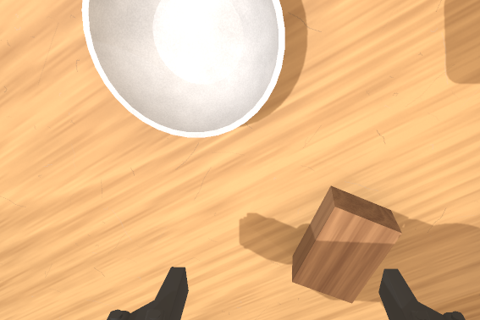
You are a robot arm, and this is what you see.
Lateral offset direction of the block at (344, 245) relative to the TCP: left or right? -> Right
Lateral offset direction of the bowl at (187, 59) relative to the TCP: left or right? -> Left
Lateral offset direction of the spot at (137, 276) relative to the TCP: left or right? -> Left
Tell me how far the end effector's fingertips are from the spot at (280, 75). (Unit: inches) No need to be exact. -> 4 in
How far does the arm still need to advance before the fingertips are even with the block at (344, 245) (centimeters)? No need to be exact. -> 4 cm
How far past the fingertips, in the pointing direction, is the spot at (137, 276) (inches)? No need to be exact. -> 3 in
